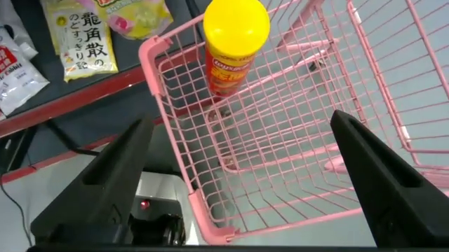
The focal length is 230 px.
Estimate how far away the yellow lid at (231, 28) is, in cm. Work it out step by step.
Actual span ≈ 6.5 cm
Edges: (204, 28), (269, 28)
Span in the image = 269 - 204 = 65 px
Distance = focal length * actual span / span in the image = 230 * 6.5 / 65 = 23.0 cm
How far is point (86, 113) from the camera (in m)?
0.956
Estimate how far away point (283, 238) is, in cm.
106.5
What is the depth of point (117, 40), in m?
0.553
